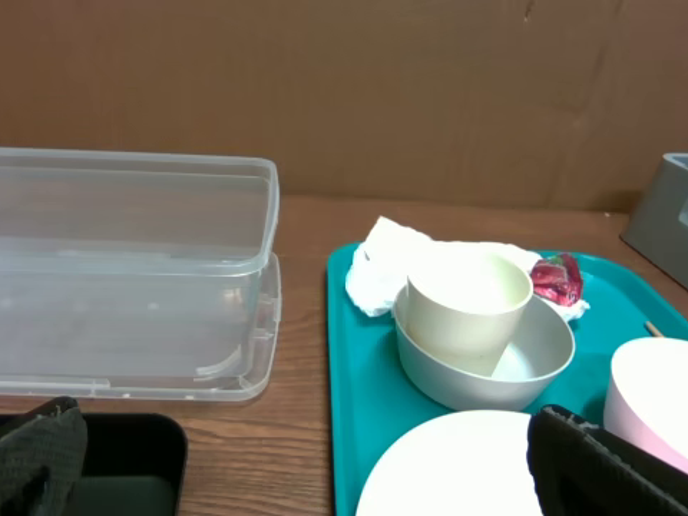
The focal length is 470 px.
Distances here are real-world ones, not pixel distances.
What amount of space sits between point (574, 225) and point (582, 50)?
20.5 centimetres

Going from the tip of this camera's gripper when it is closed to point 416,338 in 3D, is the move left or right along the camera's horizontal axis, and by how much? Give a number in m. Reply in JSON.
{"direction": "right", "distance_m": 0.055}

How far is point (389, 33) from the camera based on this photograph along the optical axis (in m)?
0.522

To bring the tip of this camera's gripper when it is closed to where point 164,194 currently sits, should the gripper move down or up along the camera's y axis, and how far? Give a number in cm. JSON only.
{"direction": "up", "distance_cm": 9.2}

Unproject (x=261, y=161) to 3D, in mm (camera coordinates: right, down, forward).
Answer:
(-73, -85, 404)

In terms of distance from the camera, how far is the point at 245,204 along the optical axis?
42.4 cm

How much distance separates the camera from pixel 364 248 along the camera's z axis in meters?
0.445

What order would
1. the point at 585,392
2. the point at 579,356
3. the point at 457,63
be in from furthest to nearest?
1. the point at 457,63
2. the point at 579,356
3. the point at 585,392

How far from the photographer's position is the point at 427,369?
11.81 inches

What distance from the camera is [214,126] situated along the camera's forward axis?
1.871ft

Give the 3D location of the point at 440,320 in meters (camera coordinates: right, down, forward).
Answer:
(0.056, 0.037, 0.279)

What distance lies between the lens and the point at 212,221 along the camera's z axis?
0.434 metres

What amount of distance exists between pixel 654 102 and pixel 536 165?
5.74 inches

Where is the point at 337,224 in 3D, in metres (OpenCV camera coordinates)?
(-0.009, -0.039, 0.549)

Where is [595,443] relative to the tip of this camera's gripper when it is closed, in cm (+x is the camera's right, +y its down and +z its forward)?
(4.9, -0.4, -1.6)

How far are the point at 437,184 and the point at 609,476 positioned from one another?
570 mm

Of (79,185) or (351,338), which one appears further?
(79,185)

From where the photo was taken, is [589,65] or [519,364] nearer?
[519,364]

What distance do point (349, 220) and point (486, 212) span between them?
0.186 m

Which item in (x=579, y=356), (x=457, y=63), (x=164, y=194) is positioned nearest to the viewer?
(x=579, y=356)

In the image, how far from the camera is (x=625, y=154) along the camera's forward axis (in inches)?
24.27

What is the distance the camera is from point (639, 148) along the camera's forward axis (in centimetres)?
61.3

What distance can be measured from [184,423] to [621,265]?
1.431 ft

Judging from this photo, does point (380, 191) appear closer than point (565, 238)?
No

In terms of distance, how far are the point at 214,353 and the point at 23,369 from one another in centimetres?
12.7

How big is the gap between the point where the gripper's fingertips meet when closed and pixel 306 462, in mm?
201

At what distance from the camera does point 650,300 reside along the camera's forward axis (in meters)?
0.442
